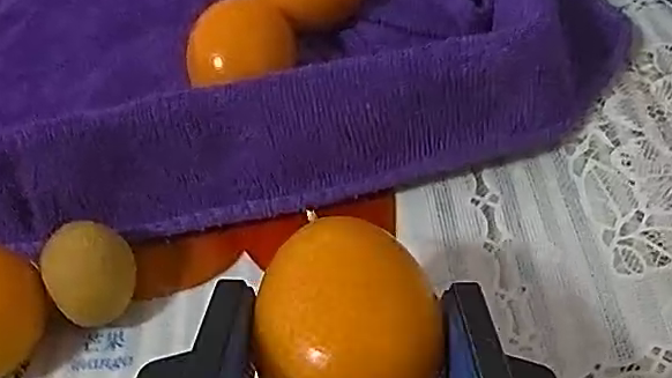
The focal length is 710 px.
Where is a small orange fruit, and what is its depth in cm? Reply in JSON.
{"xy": [349, 324], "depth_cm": 10.2}
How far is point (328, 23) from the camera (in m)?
0.21
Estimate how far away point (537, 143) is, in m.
0.18
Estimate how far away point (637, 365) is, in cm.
13.3
